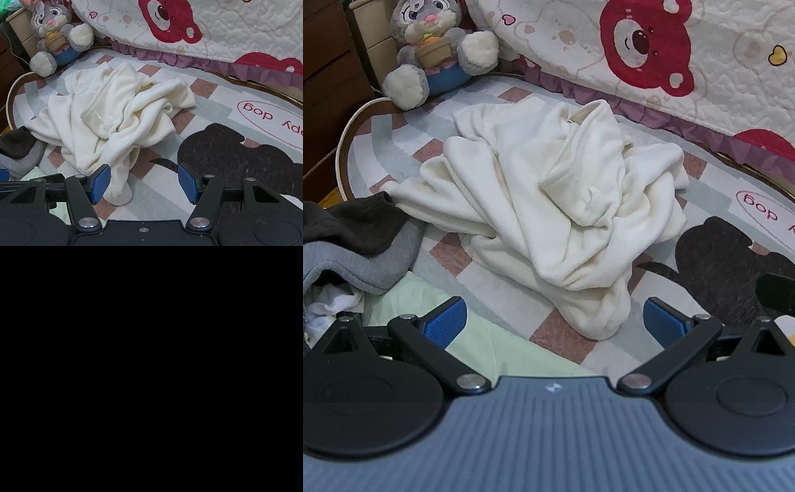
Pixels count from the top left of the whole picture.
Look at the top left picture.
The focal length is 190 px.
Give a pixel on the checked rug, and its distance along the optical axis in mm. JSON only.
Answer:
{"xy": [212, 107], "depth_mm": 461}

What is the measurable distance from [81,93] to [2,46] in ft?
1.46

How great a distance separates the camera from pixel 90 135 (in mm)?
395

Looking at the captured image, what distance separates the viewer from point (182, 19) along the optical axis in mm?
494

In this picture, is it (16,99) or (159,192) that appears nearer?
(159,192)

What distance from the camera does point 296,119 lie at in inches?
14.63

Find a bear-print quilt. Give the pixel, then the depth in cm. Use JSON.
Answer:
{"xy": [234, 5], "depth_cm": 35.7}

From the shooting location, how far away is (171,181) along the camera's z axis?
14.07 inches

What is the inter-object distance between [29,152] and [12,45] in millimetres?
628

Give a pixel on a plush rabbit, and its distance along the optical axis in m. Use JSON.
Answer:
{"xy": [55, 33], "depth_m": 0.674}

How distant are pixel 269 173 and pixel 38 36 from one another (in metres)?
0.97

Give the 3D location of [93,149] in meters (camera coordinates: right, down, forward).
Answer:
(-0.121, 0.054, 0.380)

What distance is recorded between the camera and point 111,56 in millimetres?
751

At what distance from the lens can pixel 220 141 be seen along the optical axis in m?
0.39

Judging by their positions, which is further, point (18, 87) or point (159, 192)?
point (18, 87)

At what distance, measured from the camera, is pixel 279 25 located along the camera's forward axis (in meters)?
0.31

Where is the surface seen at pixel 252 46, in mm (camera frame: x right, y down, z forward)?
(257, -193, 401)

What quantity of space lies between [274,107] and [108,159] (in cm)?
41.3

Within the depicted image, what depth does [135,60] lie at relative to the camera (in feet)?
2.24

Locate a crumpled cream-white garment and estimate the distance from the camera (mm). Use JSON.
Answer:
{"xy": [110, 114], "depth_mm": 387}

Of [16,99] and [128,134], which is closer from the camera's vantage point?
[128,134]
